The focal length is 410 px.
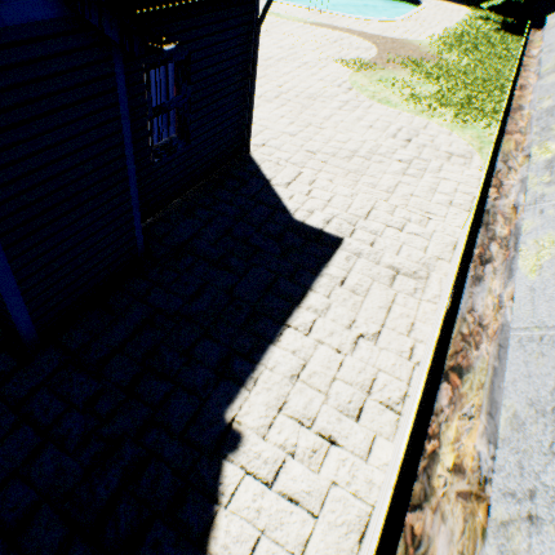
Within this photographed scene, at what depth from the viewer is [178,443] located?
4494 millimetres

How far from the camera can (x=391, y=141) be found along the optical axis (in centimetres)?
1035

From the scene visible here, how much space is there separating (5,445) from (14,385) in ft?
2.27

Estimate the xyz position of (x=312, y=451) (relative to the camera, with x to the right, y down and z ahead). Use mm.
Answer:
(359, 1820, 4643)

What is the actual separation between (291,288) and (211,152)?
3.43 m

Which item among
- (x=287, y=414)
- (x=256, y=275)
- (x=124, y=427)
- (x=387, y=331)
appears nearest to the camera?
(x=124, y=427)

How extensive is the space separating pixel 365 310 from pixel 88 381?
380 centimetres

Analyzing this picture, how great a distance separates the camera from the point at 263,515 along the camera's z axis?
13.6 feet

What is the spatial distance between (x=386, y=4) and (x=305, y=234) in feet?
93.8

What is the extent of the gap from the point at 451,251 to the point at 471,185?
8.75 ft

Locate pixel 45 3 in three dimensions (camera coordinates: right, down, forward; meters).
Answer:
(-2.02, -2.39, 3.27)

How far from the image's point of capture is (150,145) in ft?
20.3

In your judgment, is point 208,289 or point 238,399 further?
point 208,289

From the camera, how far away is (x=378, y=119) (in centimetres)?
1128

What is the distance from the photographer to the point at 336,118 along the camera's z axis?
11021 mm

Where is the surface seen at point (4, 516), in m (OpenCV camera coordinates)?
(-2.48, 2.14, 3.83)

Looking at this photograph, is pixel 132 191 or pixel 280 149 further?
pixel 280 149

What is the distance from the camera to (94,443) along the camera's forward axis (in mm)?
4370

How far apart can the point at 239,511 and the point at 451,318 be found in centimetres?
337

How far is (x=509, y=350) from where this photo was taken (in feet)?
4.50

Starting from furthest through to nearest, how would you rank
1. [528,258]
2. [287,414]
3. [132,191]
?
[132,191]
[287,414]
[528,258]

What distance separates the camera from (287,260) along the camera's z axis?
6.72 metres
